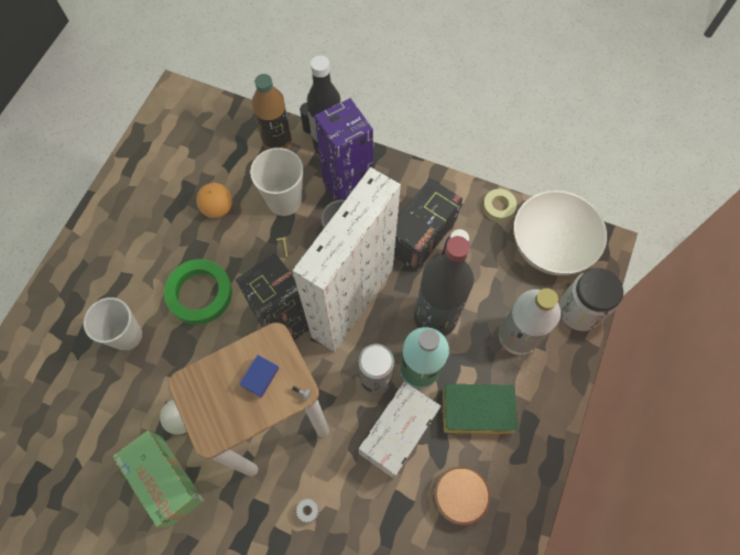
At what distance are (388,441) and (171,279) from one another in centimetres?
47.4

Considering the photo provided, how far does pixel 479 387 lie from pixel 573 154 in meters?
1.204

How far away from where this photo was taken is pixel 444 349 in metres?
0.956

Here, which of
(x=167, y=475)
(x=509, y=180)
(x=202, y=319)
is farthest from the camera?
(x=509, y=180)

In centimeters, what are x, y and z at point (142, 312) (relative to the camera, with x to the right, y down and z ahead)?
(-40.2, 6.1, 112.2)

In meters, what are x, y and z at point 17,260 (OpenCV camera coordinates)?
(-1.043, -0.050, 1.867)

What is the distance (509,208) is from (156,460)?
0.737 metres

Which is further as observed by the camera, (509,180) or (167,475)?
(509,180)

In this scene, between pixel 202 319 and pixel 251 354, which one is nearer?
pixel 251 354

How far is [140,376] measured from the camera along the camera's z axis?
3.545ft

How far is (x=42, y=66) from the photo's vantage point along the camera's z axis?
2.126m

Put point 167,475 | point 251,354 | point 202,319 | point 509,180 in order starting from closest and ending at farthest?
1. point 251,354
2. point 167,475
3. point 202,319
4. point 509,180

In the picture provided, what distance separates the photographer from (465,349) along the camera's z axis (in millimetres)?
1100

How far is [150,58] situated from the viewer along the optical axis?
7.013 feet

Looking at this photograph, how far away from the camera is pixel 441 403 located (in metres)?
1.066

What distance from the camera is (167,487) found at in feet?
3.100

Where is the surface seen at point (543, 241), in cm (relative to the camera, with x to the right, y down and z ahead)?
(31.5, -6.5, 117.0)

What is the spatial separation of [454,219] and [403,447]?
16.58 inches

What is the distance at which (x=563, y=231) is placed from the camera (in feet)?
3.860

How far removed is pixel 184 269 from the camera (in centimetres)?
112.7

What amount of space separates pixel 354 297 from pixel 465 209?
328 mm

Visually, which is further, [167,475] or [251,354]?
[167,475]

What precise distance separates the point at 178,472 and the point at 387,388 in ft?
1.150
